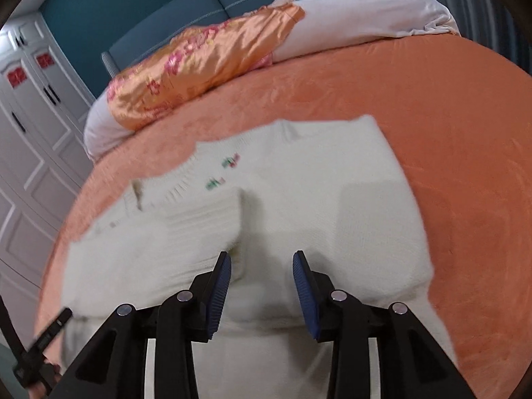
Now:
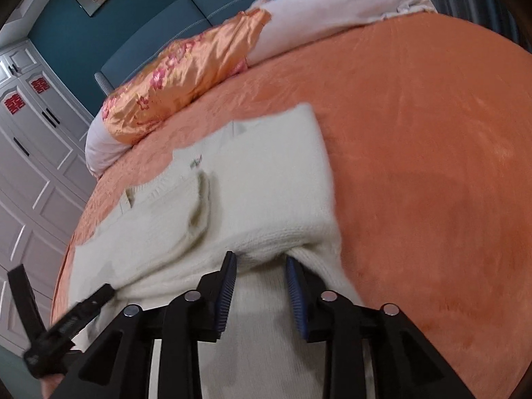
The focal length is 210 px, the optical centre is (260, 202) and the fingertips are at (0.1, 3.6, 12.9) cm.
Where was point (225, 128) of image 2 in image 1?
[271, 128]
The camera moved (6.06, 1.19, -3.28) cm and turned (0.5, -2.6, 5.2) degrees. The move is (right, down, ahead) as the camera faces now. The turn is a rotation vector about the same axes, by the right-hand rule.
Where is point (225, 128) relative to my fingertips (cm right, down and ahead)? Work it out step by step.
Same point in image 1: (271, 128)
Lens distortion: small
With the camera's turn undone = (271, 128) rotated by (-0.5, 2.6, -5.2) degrees = (274, 129)
Parallax in x = 274 − 225 = 49 px
Pixels from centre = 274 − 260 = 14 px
Depth = (focal length × move right − pixels from centre × move ahead) / parallax = (210 × 6.06 − 14 × (-3.28)) / 49 = (1272.6 − (-45.92)) / 49 = 1318.52 / 49 = 26.9 cm
Right of the camera ≈ -4.7 cm
Down from the camera ≈ -10.1 cm
Offset = (right, down, depth) − fingertips = (-4.7, -10.1, 26.9) − (0.1, 3.6, 12.9) = (-4.8, -13.7, 14.0) cm
If I closed now, would that point be between the fingertips? no
